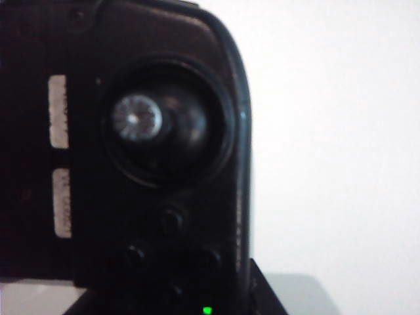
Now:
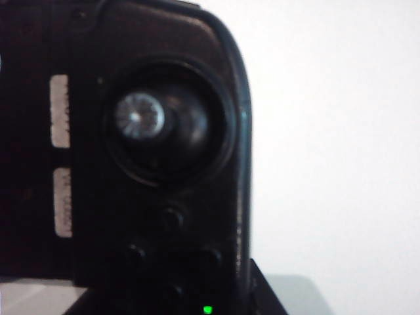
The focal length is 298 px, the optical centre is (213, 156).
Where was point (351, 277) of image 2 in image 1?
[355, 275]
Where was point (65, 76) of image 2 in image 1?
[63, 76]
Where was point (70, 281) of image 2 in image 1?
[71, 282]
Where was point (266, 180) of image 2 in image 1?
[268, 178]
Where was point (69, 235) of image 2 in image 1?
[69, 235]
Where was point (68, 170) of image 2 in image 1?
[67, 170]
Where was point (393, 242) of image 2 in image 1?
[397, 240]
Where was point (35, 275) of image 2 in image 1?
[36, 275]
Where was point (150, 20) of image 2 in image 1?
[149, 18]
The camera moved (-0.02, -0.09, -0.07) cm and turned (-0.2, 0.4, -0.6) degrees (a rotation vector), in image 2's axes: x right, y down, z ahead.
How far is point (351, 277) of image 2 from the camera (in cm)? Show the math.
Same point in image 1: (355, 275)
Lens distortion: small
Without the rotation = (355, 275) rotated by (0.2, -0.4, 0.6) degrees = (351, 275)
Parallax in y = 275 - 277 = -2 px, too small to triangulate
Estimated depth: about 11.9 cm
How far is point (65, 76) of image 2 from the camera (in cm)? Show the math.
Same point in image 1: (63, 76)
Lens distortion: small
Without the rotation = (63, 76) rotated by (0.2, -0.4, 0.6) degrees = (61, 73)
Parallax in x = 61 - 65 = -4 px, too small to triangulate
Estimated depth: about 8.2 cm
